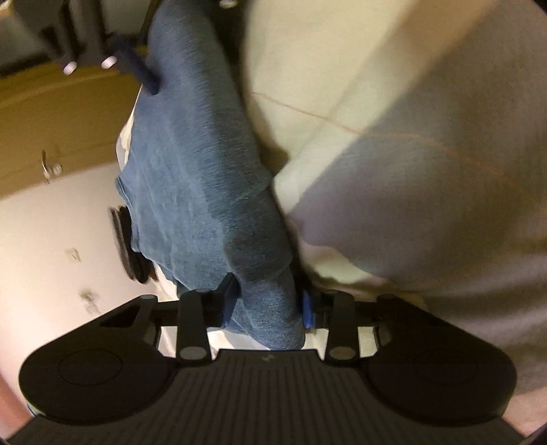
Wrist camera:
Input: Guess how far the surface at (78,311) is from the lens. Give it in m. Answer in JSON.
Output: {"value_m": 1.31}
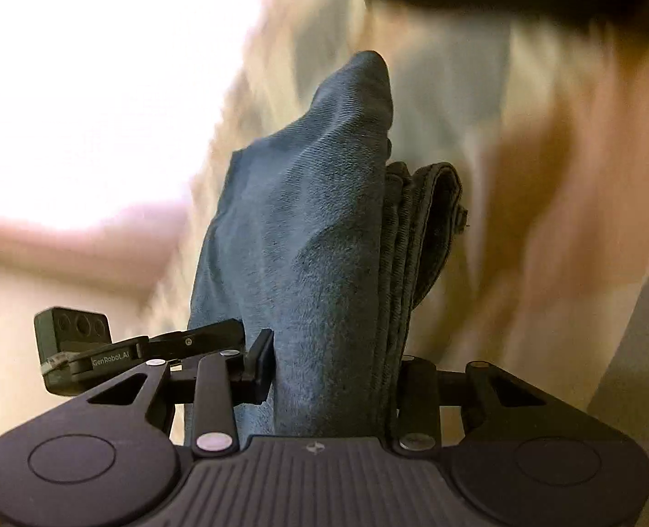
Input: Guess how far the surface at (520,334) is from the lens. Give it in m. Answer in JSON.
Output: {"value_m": 0.14}
